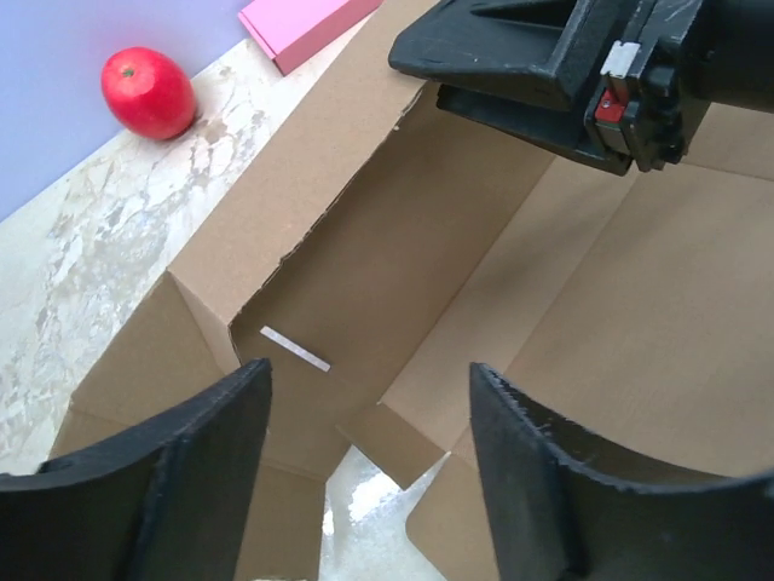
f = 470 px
What lateral correction lines the TCP up with the red apple, in centimeters? A rough figure will do. Don't use digits.
twenty-one centimetres left
Robot, how far are your fingertips from the paper box at x=292, y=30, in centimeters? A rough figure will do. Don't use digits.
forty centimetres
Tell me how much farther the gripper must advance to line up with the red apple. Use centimeters. A rough figure will do. Don't use digits.
thirty-three centimetres
